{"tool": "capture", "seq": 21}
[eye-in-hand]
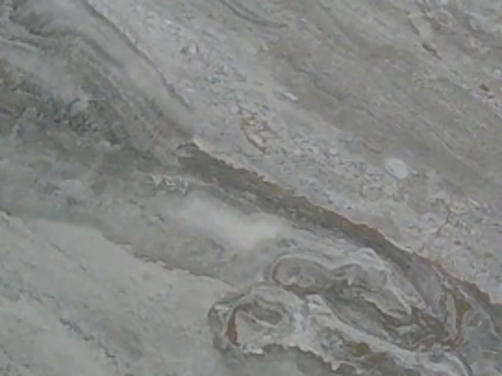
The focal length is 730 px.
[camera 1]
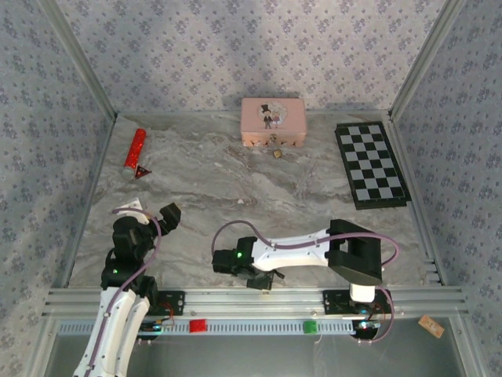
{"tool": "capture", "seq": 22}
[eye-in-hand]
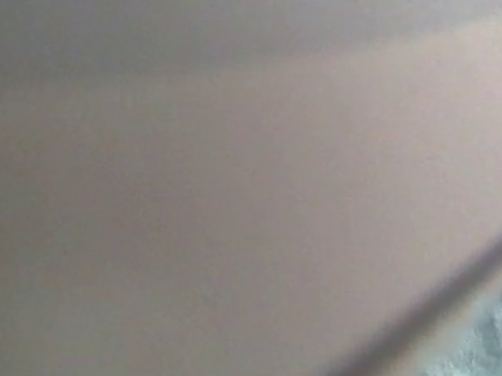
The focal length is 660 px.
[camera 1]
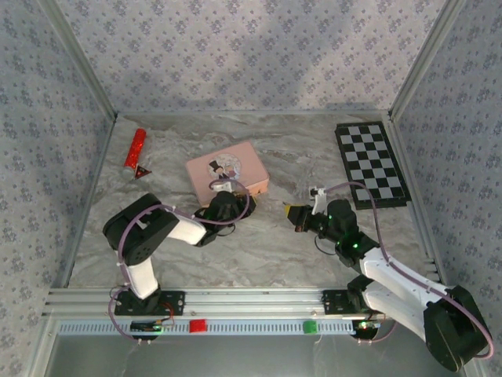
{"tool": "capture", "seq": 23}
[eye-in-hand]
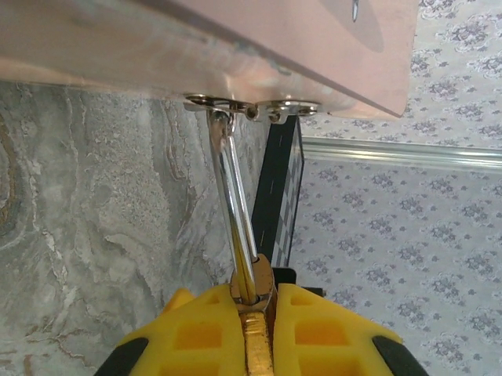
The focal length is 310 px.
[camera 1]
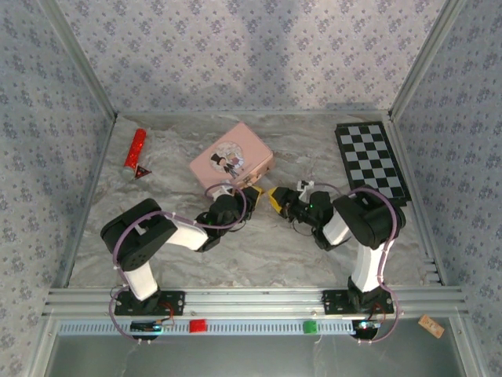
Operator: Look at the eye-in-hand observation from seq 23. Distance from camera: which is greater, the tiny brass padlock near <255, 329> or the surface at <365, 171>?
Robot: the surface at <365, 171>
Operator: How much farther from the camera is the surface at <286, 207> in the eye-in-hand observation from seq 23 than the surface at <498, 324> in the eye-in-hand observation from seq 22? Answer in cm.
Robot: 26.6cm
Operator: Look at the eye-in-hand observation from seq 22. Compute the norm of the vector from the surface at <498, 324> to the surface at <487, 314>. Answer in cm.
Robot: approx. 0.8cm
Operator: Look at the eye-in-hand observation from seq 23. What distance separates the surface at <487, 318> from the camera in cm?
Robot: approx. 57.5cm
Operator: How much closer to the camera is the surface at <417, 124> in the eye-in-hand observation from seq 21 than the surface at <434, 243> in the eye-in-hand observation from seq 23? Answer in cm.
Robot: 34.0cm
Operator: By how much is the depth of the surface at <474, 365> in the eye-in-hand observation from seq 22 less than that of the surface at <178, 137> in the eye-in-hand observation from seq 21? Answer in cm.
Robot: 4.8cm
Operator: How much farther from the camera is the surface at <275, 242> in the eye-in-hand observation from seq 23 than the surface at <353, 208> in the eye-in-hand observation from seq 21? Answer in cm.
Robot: 15.6cm
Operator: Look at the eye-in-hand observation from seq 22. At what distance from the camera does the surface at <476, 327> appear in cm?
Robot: approx. 22.7cm
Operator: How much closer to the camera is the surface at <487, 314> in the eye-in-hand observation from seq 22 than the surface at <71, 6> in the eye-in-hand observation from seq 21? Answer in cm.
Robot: 4.4cm
